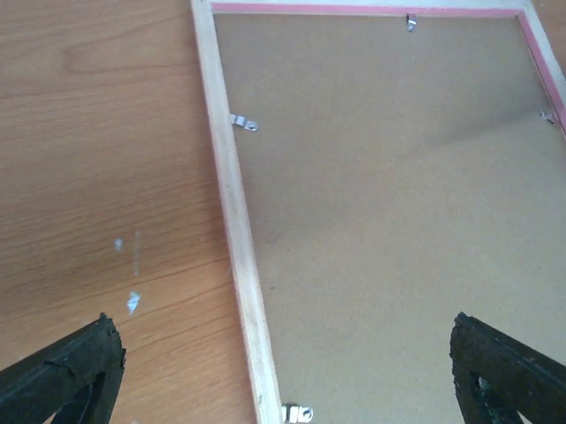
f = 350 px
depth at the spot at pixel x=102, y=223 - 223 mm
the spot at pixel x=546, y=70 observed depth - 334 mm
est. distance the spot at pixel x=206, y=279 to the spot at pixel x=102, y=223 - 77 mm
